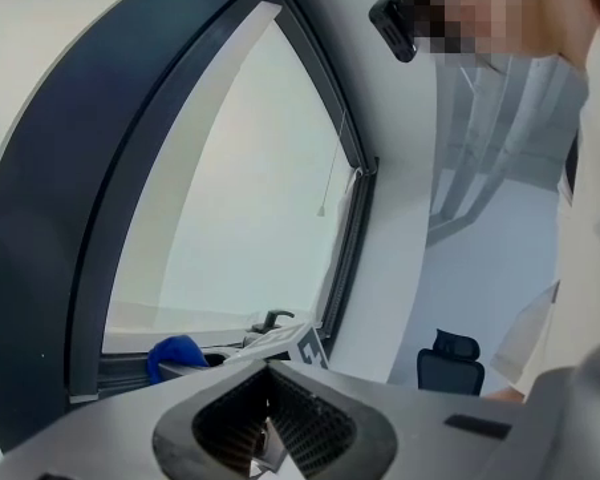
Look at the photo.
- pixel (425, 335) distance from lens: 1456 mm
- depth order pixel (198, 261) vs pixel (150, 396) - farther: pixel (198, 261)
- camera depth of pixel (421, 330): 1487 mm
- pixel (313, 121) camera range: 574 mm
- viewer distance to pixel (251, 109): 360 mm
- pixel (414, 182) camera distance: 873 mm
- pixel (313, 121) to pixel (198, 261) dist: 522 mm
